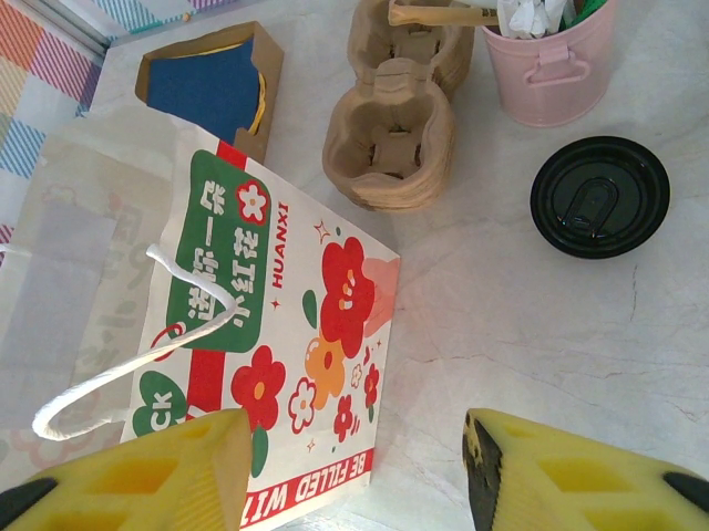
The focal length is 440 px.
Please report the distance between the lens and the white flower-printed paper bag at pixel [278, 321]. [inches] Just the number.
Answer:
9.7
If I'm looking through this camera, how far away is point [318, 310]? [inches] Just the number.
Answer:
11.2
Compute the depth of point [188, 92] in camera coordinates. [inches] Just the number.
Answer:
22.9
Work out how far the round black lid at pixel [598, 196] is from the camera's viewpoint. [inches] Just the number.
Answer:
13.1
